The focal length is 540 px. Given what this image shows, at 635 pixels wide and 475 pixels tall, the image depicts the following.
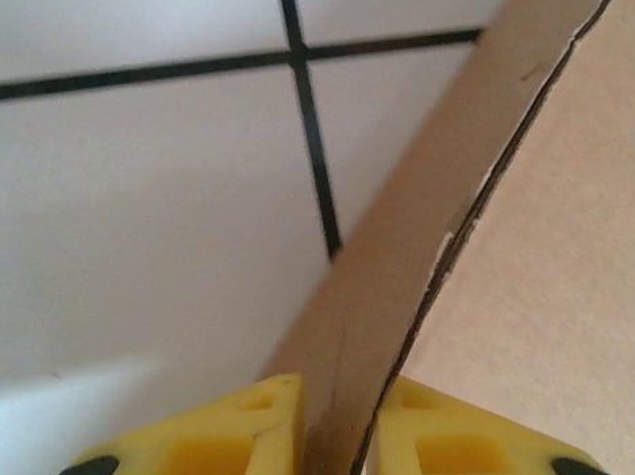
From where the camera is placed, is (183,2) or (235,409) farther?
(183,2)

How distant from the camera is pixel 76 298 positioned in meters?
0.109

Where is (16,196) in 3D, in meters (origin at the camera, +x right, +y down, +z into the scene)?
(-0.060, -0.008, 0.106)

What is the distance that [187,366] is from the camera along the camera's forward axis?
116 millimetres

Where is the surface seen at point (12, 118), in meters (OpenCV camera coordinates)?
(-0.061, -0.024, 0.105)

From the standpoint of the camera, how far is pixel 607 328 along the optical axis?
0.138 m

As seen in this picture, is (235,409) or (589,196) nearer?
(235,409)

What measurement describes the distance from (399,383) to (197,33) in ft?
0.270

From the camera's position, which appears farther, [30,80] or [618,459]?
[618,459]

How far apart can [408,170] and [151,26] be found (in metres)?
0.065

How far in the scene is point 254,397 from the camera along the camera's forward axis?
8.4cm

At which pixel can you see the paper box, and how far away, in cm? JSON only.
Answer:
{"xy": [596, 285], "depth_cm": 13.6}

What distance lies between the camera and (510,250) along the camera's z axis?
0.423 ft

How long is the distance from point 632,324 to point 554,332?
25 millimetres

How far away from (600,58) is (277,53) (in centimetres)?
8.3

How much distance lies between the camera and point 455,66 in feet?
0.421

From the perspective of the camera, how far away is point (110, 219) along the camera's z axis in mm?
110

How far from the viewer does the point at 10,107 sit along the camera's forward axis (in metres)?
0.105
